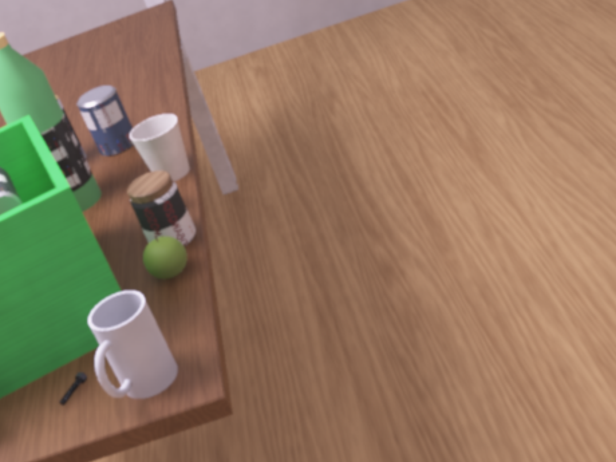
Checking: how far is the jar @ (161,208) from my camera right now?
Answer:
1.32 m
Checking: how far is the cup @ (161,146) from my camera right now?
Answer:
1.50 m
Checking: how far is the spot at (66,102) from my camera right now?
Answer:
2.01 m
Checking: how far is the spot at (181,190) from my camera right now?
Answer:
1.51 m
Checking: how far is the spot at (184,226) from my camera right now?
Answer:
1.35 m
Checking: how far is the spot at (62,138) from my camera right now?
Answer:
1.50 m
